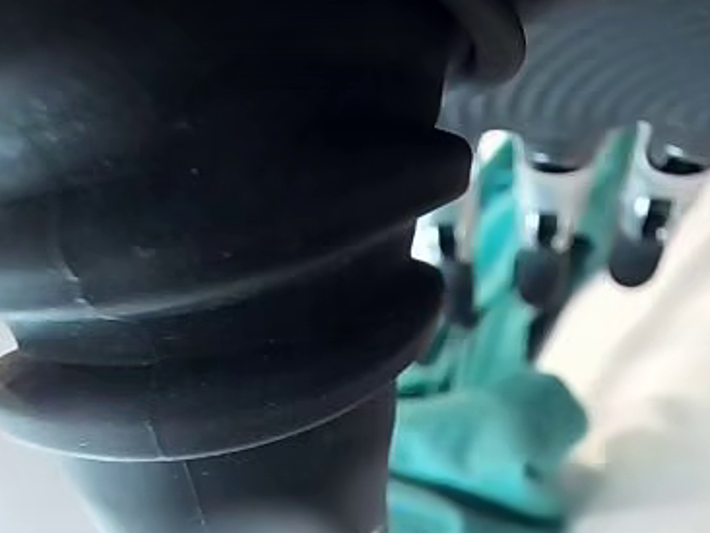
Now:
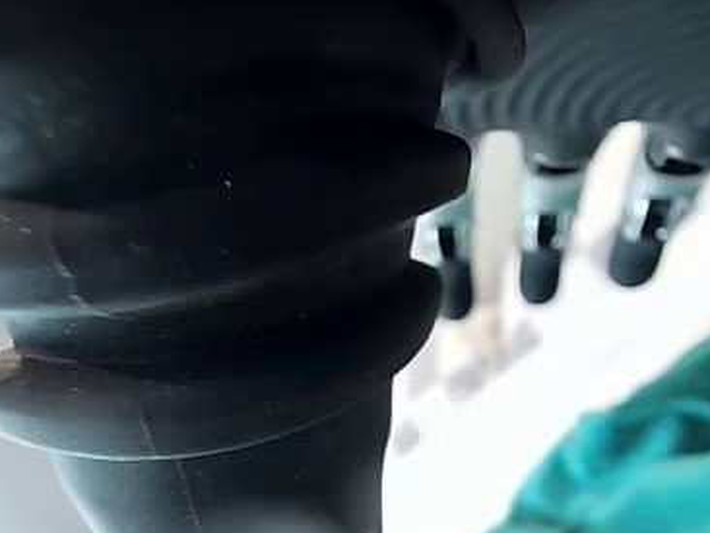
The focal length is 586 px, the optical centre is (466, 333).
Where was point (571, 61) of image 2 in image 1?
on the gripper
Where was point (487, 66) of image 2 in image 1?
on the gripper
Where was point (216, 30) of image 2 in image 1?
on the gripper
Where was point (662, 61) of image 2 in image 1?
on the gripper
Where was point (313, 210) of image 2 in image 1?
on the gripper
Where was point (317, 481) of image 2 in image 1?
on the gripper
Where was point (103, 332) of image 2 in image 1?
on the gripper
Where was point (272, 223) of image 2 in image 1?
on the gripper
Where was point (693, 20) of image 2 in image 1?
on the gripper
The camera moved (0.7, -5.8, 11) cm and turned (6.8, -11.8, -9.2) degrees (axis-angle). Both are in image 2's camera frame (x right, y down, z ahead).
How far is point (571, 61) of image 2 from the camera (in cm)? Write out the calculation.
In image 1: it moves with the camera, so can't triangulate
Depth by eye ≈ 8.0 cm
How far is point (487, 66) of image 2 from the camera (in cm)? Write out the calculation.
In image 1: it moves with the camera, so can't triangulate
Depth by eye ≈ 6.9 cm
